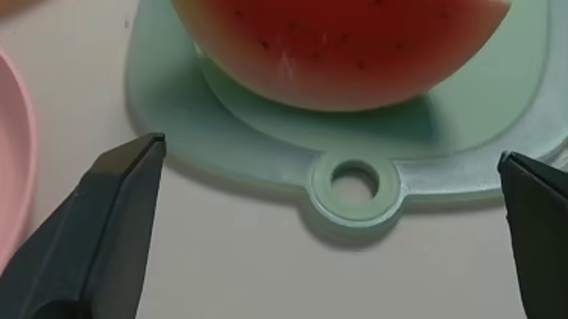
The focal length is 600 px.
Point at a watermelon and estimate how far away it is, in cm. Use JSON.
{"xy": [328, 25], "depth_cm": 20.5}
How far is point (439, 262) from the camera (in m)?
0.202
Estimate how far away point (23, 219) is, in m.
0.195
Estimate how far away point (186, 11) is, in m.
0.212
